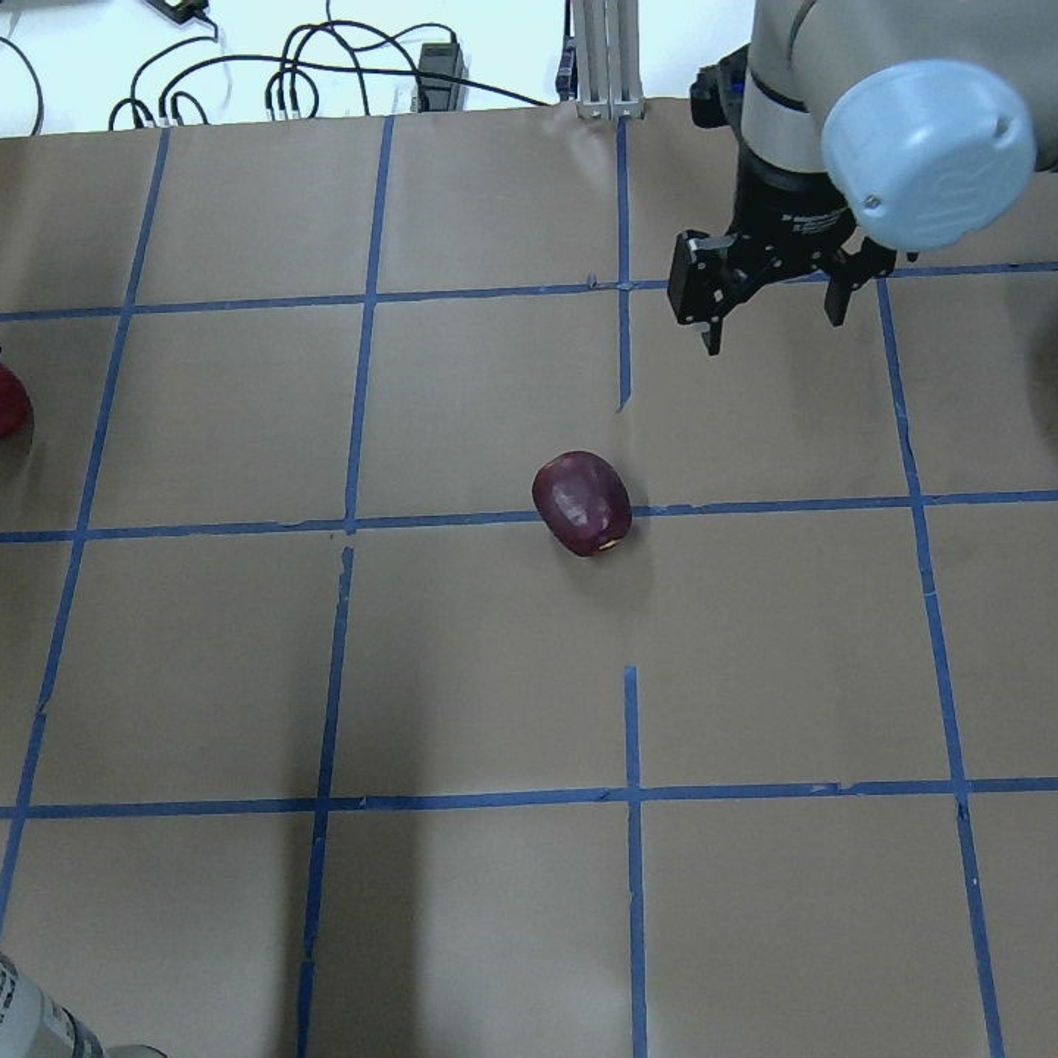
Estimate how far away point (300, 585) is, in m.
0.87
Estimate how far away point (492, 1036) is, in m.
0.72
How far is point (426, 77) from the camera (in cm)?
118.0
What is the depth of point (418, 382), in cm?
95.0
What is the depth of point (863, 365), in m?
0.93
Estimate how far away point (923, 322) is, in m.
0.95
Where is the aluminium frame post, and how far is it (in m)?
(606, 33), 0.973 m
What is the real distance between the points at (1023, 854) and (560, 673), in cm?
37.1
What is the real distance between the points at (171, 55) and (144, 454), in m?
0.61
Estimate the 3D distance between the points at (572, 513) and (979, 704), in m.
0.35
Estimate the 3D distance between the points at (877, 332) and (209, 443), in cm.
62.1
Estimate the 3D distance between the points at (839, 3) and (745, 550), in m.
0.49
